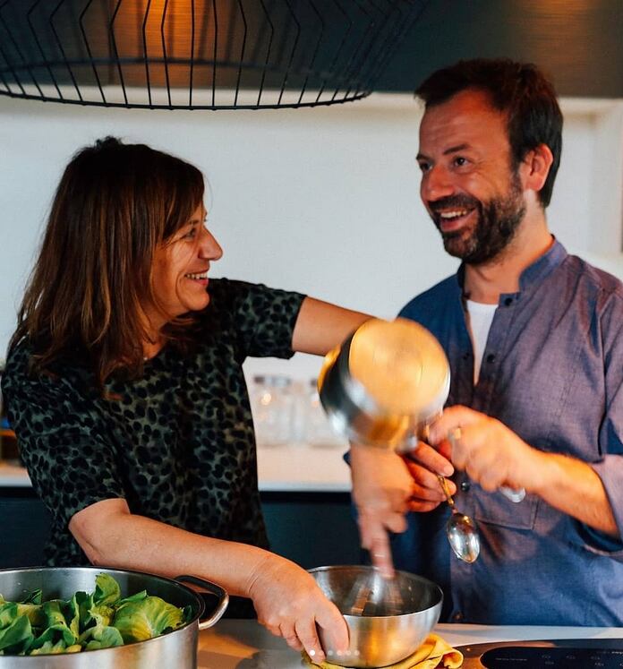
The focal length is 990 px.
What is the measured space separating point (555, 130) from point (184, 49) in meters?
0.79

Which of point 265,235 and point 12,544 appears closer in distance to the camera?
point 12,544

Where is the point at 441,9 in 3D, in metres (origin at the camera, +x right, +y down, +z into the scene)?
(0.36, -0.90, 2.73)

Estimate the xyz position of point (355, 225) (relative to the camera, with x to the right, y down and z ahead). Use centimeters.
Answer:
(15, -37, 331)

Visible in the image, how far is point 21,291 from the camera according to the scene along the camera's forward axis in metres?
3.27

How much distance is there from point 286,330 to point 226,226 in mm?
1494

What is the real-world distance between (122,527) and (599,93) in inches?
78.5

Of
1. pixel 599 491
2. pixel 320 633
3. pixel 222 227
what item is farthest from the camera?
pixel 222 227

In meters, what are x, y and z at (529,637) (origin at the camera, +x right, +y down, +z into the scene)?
(0.33, 0.46, 1.50)

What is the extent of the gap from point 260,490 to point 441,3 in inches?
56.2

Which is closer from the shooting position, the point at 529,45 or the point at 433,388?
the point at 433,388

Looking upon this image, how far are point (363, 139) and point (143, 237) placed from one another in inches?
67.3

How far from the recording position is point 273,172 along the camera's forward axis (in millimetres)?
3281

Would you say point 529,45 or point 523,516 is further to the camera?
point 529,45

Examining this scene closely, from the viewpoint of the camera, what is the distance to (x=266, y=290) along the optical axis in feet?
6.24

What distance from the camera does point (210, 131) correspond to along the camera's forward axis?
327 centimetres

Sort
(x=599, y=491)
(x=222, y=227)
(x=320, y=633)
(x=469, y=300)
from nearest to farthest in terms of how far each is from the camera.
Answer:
(x=320, y=633)
(x=599, y=491)
(x=469, y=300)
(x=222, y=227)

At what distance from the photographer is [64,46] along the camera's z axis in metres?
2.56

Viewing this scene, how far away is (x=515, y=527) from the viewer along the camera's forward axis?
1771 mm

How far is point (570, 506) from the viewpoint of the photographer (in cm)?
158

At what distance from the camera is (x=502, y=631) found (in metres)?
1.53

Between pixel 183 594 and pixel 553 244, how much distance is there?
105 centimetres

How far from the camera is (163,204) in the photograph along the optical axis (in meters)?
1.72
